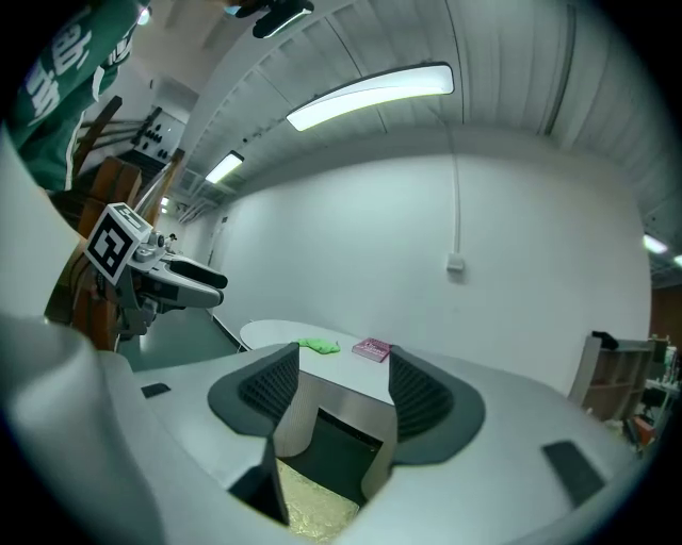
Where along the depth axis is point x=423, y=171, counting from the camera? Round it. Answer in a sentence.
From the lens, point x=423, y=171 is about 1.0 m away.
Now find how far point x=227, y=220 is from point x=423, y=171. Round it. Answer in a sentence.
The segment joining point x=423, y=171 and point x=227, y=220 has a length of 3.1 m.
Point x=451, y=221: more than 0.6 m from the lens or not?
Yes.
What depth would a depth sensor at the camera report for point x=218, y=236? Round it. Answer in a sentence.
Point x=218, y=236 has a depth from the camera of 2.6 m.
How much distance separates the camera from point x=396, y=125? Round it. Answer in a sentence.
The distance between the camera and point x=396, y=125 comes out to 1.1 m.
Camera-to-point x=234, y=163 range? Round it. Answer in a sentence.
Point x=234, y=163 lies at roughly 1.6 m from the camera.
Along the viewing direction, how far away is point x=227, y=220? Round it. Answer in a sentence.
The camera is separated from point x=227, y=220 by 2.6 m.
How far from the camera would you say point x=230, y=193 is? Round it. Answer in a sentence.
The photo places point x=230, y=193 at a depth of 2.6 m.
